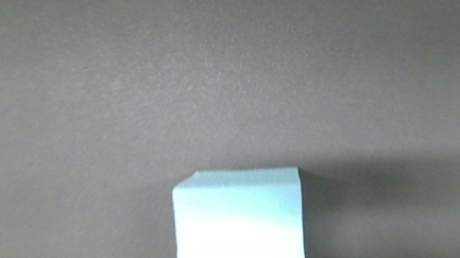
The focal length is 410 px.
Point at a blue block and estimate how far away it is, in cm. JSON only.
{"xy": [242, 246], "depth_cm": 17.4}
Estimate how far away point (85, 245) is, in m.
0.241
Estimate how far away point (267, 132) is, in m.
0.233
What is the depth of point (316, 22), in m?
0.226
